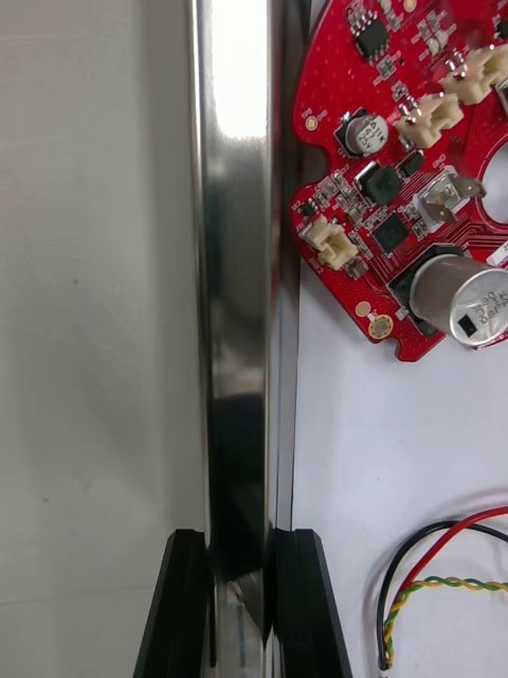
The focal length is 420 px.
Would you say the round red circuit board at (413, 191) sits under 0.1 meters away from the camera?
yes
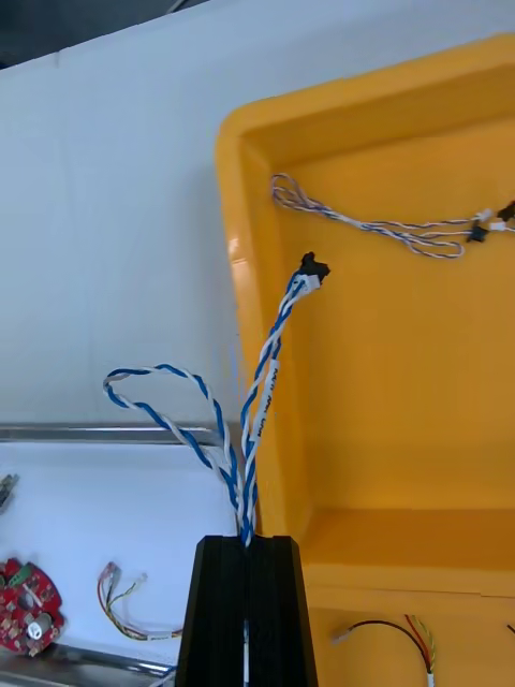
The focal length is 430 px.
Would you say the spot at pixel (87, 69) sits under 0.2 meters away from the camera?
no
